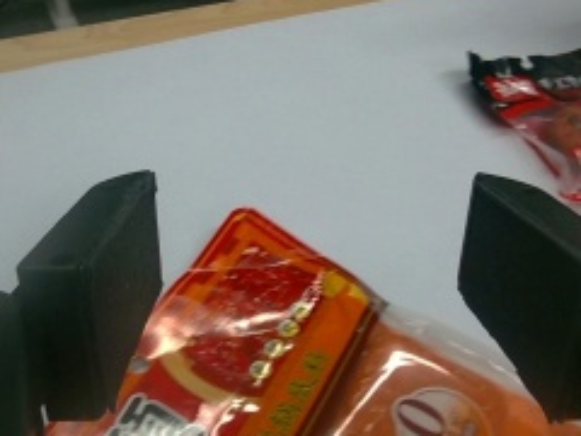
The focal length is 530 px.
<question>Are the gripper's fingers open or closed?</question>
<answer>Open, with a wide gap</answer>
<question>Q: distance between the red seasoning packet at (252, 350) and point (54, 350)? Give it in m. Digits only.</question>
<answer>0.152</answer>
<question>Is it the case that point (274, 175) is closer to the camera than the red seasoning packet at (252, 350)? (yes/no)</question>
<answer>No.</answer>
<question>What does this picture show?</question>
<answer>Two dark gripper fingers are over a white surface with shiny red and orange packets lying on it.</answer>
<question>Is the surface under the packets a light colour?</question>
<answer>Yes, the surface is white or very pale.</answer>
